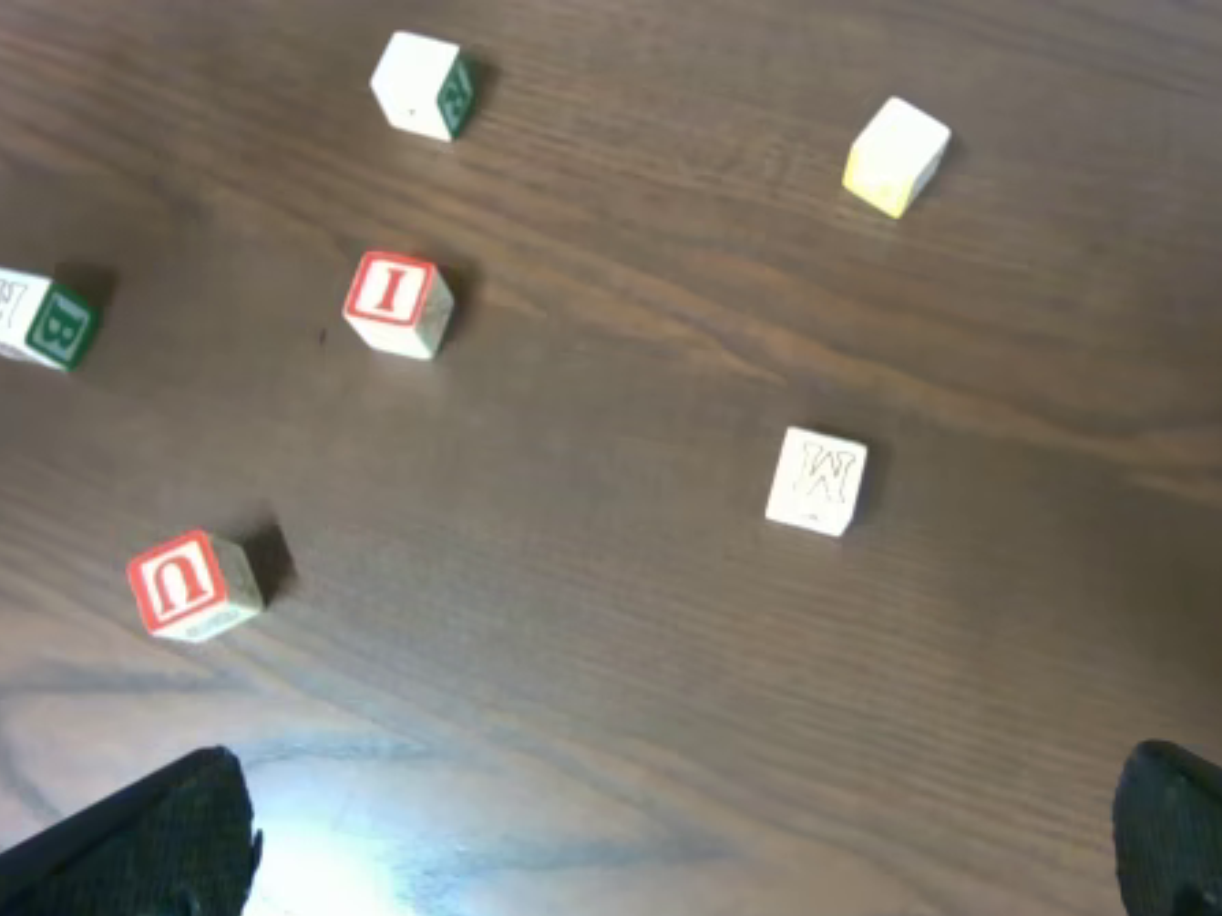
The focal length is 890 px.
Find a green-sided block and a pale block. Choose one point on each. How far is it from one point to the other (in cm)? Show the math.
Green-sided block: at (61, 332), depth ≈ 36.8 cm
Pale block: at (821, 466), depth ≈ 32.6 cm
Offset across the image ≈ 31.5 cm
Depth offset = 36.8 - 32.6 = 4.2 cm
Total distance = √(offset across the image² + depth offset²) = √(31.5² + 4.2²) = 31.8 cm
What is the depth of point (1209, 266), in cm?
37.5
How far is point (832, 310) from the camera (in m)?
0.375
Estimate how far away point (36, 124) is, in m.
0.415
